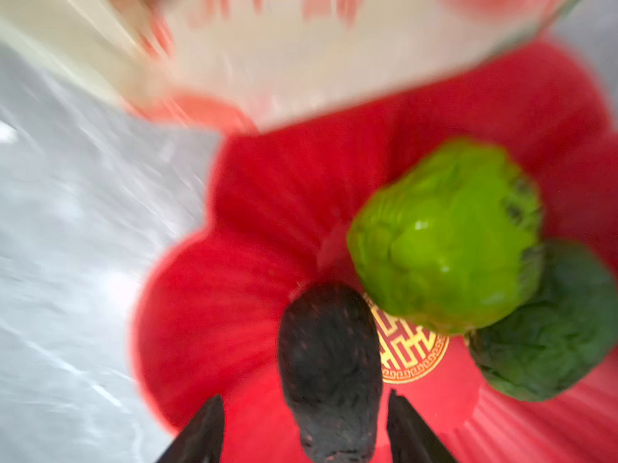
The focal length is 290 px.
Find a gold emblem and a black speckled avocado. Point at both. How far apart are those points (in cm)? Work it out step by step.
Gold emblem: pixel (414, 348), depth ≈ 17.0 cm
Black speckled avocado: pixel (329, 336), depth ≈ 11.4 cm
Gap in the image plane ≈ 6.0 cm
Depth gap = 17.0 - 11.4 = 5.6 cm
Straight-line distance = √(gap in the image plane² + depth gap²) = √(6.0² + 5.6²) = 8.2 cm
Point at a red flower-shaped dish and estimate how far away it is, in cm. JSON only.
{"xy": [599, 448], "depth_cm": 14.6}
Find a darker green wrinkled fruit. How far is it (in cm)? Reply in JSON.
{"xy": [539, 350], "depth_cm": 11.9}
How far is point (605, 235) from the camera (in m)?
0.135
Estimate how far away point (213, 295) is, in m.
0.137
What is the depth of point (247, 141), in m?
0.111
